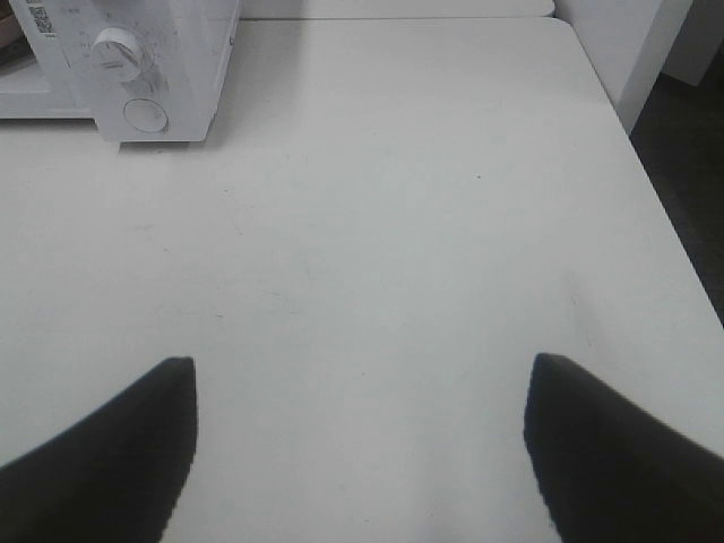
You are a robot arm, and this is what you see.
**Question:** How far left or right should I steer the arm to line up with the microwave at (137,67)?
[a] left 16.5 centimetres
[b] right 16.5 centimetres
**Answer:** [a]

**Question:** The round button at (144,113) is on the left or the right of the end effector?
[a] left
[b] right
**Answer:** [a]

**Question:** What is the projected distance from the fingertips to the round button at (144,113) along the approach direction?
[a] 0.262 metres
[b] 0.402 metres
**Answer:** [b]

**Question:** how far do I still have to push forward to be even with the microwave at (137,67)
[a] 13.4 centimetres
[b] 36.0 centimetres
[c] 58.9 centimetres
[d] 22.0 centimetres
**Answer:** [b]

